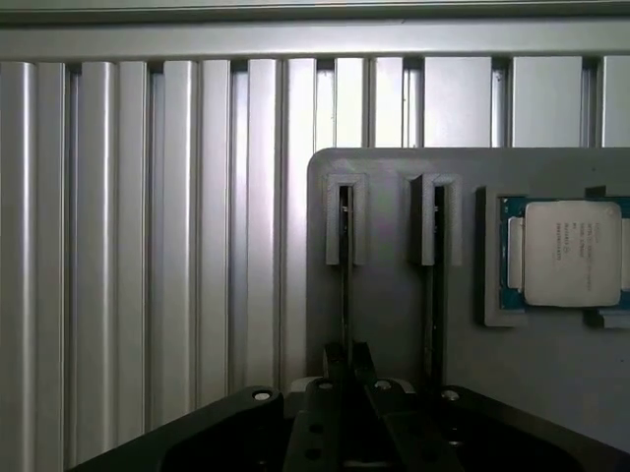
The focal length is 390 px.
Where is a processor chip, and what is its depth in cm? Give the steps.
Location: (572, 251)
Edges: (572, 201), (572, 306)
Apparent size = 306 - 201 = 105 px
Actual size ≈ 4.2 cm
Distance from the camera = focal length × actual size / apparent size = 390 × 4.2 / 105 = 15.6 cm
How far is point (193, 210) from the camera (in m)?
0.182
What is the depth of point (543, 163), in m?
0.165
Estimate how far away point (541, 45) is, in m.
0.173
